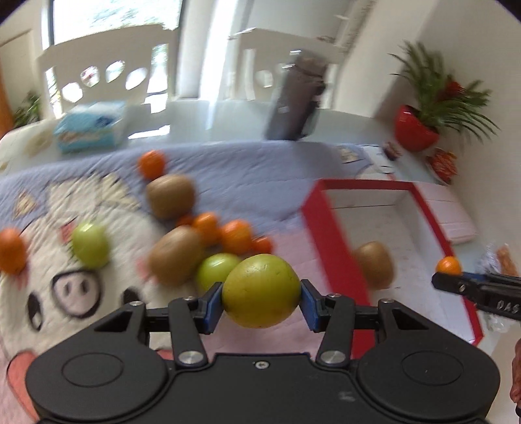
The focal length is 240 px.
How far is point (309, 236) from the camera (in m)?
0.329
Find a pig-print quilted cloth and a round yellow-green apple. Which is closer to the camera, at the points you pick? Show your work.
Pig-print quilted cloth: pixel (65, 287), depth ≈ 20.6 cm
Round yellow-green apple: pixel (261, 291), depth ≈ 12.2 cm
Depths: 12.2 < 20.6
Closer to the camera: round yellow-green apple
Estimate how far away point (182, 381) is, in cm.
5.1
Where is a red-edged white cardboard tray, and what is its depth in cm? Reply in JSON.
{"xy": [339, 261], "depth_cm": 26.8}
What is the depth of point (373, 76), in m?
0.630
